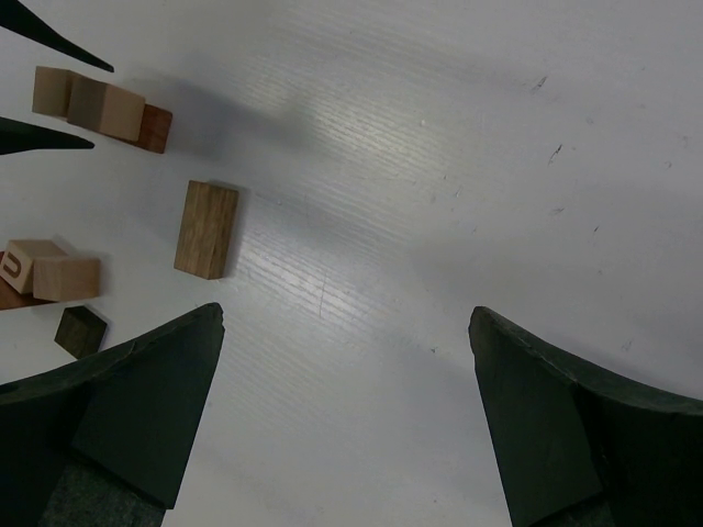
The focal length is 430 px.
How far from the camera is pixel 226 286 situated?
0.939ft

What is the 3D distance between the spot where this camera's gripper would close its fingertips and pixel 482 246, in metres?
0.110

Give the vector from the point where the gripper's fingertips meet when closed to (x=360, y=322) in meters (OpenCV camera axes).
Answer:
(0.006, 0.018, 0.106)

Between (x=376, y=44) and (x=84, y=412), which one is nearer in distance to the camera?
(x=84, y=412)

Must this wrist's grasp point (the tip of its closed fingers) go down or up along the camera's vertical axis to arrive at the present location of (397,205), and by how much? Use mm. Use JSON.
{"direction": "up", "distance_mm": 50}

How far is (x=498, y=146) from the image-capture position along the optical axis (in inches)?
8.84

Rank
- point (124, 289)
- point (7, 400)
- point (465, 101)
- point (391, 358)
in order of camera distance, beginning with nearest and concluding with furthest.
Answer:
1. point (7, 400)
2. point (465, 101)
3. point (391, 358)
4. point (124, 289)

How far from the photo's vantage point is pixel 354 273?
0.255 m

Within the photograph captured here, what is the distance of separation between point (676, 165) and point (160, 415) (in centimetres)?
23.2

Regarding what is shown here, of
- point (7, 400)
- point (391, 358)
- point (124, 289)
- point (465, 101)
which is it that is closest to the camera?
point (7, 400)

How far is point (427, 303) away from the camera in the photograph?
0.793 ft

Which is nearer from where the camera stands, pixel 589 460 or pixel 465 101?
pixel 589 460

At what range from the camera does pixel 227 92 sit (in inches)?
10.93

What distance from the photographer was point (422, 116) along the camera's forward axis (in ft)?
0.777

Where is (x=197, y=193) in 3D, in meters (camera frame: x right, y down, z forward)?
(-0.103, -0.043, 0.272)

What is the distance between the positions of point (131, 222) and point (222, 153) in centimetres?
9.2

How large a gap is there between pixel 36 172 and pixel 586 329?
40.6cm

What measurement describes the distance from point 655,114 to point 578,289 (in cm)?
8.9

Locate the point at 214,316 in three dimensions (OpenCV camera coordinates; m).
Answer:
(-0.048, 0.018, 0.142)

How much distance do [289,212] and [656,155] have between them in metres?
0.196

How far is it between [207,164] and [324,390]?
0.545 ft

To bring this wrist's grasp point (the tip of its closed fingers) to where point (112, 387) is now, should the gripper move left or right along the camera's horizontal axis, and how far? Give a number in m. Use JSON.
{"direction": "left", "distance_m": 0.044}

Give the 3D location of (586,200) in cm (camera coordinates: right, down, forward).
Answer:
(11.2, -3.0, 21.2)

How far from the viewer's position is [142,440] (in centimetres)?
9.6

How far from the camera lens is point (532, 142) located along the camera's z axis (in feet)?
0.718

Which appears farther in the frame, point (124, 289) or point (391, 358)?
point (124, 289)

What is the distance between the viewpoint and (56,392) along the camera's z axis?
0.073 meters
